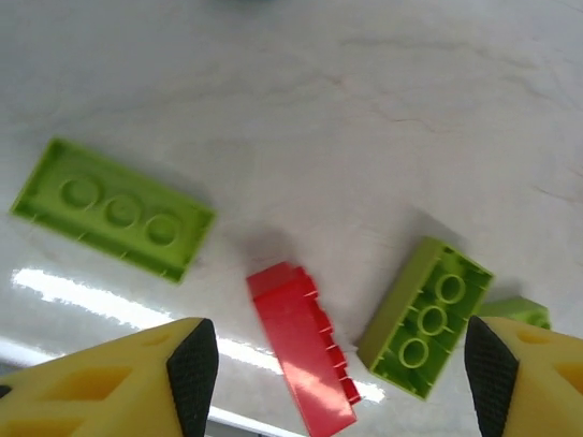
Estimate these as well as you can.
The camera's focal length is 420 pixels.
Question: Seen from the camera, in which direction would pushing the long green lego located at (113,207) sideways first bring it nearer to the red lego located at (301,351): right or left?
Answer: right

Question: Is a rightward move in the image the correct choice for getting from the red lego located at (301,351) to the long green lego located at (113,207)?
Answer: no

Question: Starting a slow downward pan at the top of the picture, which would a viewer see before the other: the long green lego located at (113,207) or the lime green lego located at (426,317)?
Answer: the long green lego

